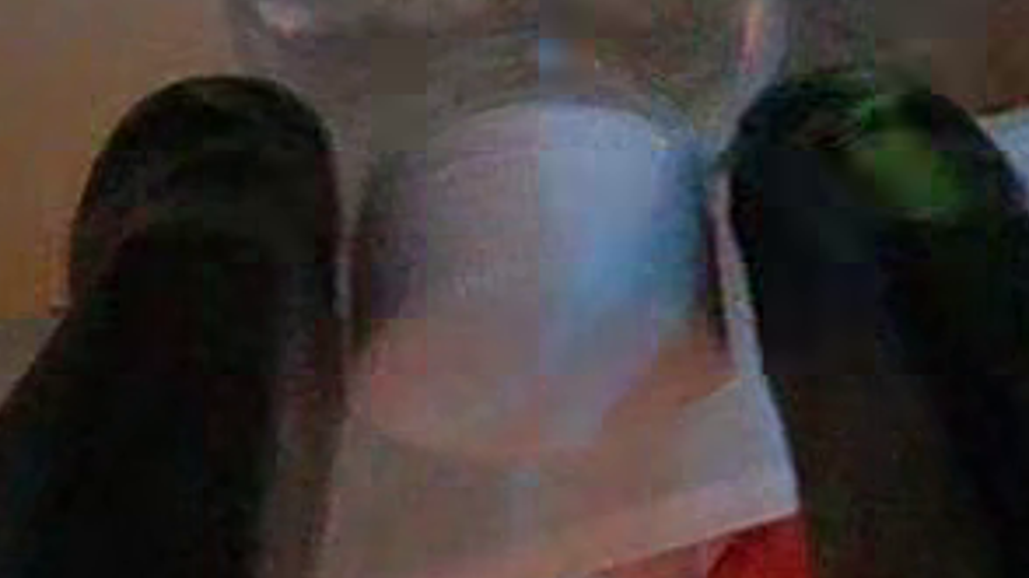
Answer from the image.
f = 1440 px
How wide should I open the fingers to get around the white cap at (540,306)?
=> 2.4cm
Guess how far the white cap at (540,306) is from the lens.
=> 9.4cm
